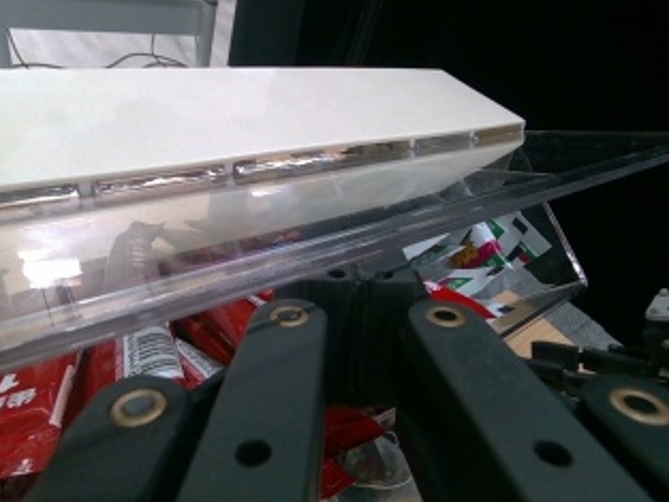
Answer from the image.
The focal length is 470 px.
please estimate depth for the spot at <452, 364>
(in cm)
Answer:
Depth: 6.7 cm.
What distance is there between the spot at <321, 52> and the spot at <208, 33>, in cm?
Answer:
Roughly 55.7 cm in a straight line.
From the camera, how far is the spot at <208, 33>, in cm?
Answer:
The camera is 189.8 cm from the spot at <208, 33>.
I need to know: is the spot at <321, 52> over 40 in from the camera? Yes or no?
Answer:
yes
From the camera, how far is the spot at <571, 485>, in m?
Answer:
Somewhere near 0.047 m.
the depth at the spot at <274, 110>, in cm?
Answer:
Around 18.4 cm.
